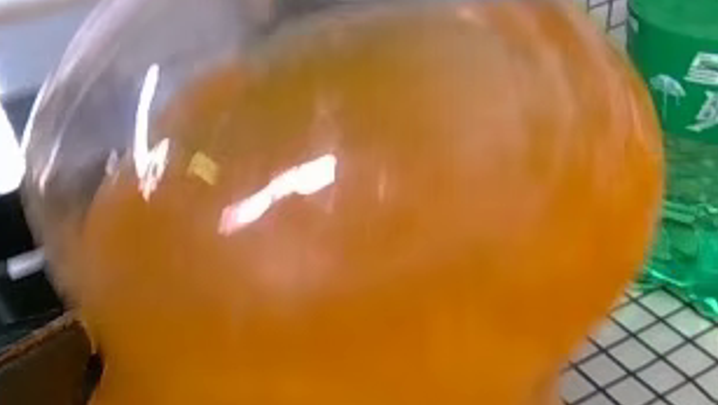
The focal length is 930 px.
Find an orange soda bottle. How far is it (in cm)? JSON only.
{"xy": [347, 162], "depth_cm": 7.7}
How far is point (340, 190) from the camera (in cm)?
7.7
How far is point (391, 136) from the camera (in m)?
0.077
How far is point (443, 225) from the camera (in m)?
0.078
